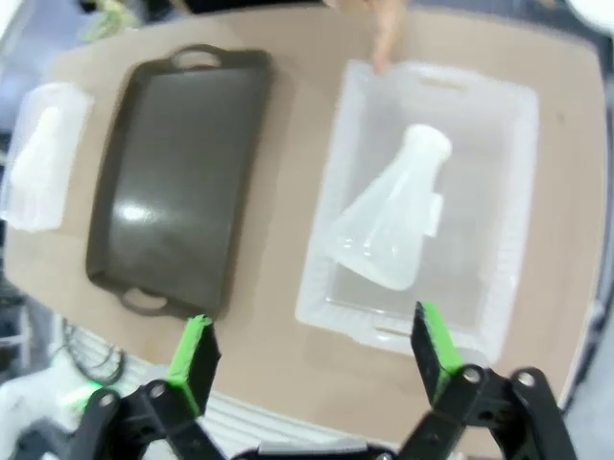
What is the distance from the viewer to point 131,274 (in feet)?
1.686

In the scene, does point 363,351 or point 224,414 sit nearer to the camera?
point 363,351

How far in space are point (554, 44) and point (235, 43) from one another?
48.4 cm

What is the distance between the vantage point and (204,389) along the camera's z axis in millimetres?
113

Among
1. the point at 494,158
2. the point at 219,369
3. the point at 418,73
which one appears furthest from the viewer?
the point at 219,369

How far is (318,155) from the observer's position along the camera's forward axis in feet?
1.431

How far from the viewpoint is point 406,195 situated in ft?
1.127

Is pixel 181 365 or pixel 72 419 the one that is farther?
pixel 72 419

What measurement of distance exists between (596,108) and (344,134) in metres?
0.357

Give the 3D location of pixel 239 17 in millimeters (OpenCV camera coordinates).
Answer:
(-114, -367, 486)

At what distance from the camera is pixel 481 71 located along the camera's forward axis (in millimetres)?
379

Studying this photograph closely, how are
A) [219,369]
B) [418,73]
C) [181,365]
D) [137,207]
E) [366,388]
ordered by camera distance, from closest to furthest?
[181,365], [418,73], [366,388], [219,369], [137,207]

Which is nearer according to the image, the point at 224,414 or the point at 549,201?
the point at 549,201

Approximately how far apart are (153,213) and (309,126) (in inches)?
10.75

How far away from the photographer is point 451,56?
1.284ft

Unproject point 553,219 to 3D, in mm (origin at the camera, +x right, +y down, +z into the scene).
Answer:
(298, -24, 350)

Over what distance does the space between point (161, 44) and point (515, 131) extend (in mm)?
594

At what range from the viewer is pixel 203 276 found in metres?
0.473

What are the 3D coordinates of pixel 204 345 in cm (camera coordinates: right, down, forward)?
(-3.8, 3.9, 12.2)

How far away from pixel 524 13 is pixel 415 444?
5.717 feet

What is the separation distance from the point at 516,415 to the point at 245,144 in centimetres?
45.0

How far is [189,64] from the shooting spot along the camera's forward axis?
1.627 ft

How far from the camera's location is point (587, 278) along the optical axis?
0.332 meters
